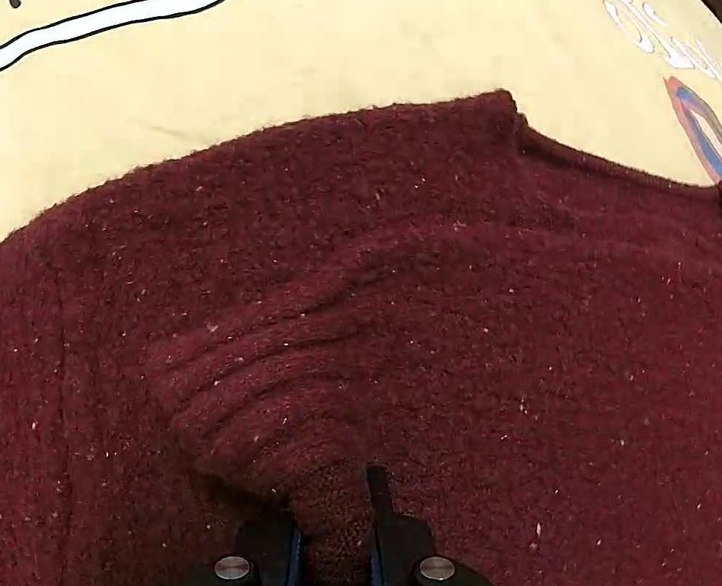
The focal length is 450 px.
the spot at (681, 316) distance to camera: 16 centimetres
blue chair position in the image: not in this picture
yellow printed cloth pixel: (297, 52)
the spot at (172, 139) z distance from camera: 16 centimetres
